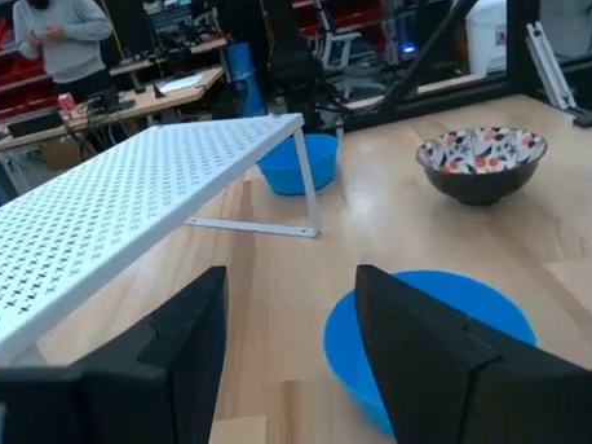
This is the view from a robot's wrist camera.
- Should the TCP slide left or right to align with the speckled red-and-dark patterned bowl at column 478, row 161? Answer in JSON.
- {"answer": "right"}
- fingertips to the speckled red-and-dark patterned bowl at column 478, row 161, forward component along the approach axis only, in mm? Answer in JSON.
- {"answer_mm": 367}
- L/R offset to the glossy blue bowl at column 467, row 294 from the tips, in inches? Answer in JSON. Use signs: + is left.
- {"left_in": -5.2}
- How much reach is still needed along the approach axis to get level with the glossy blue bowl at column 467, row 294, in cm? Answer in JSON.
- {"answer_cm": 15.3}
